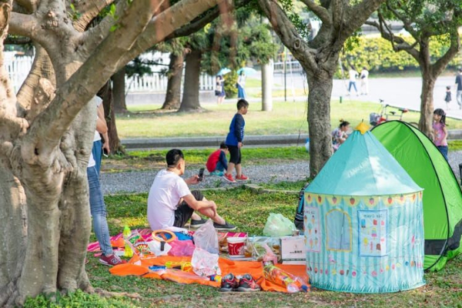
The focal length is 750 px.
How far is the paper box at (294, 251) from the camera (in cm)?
732.4
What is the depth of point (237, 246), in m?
7.82
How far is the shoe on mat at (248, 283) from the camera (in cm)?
655.5
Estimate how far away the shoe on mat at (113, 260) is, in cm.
735.2
